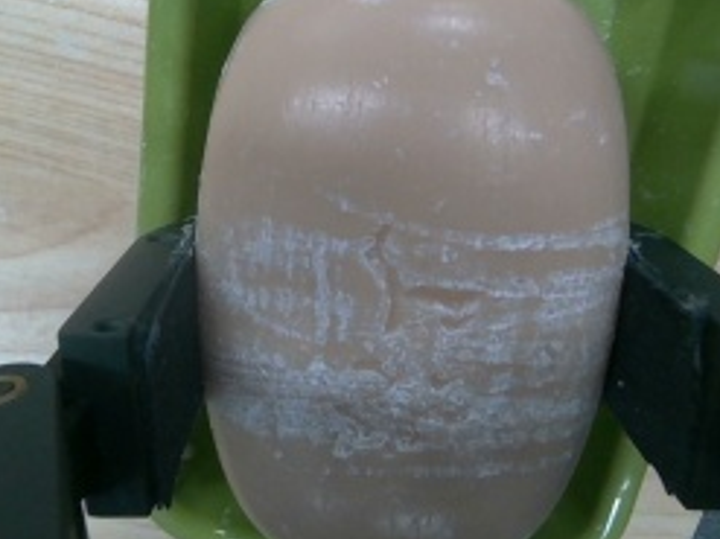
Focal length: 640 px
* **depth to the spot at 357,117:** 3 inches
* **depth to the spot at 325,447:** 3 inches
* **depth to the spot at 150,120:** 4 inches
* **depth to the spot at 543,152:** 3 inches
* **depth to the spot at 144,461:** 3 inches
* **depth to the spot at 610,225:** 3 inches
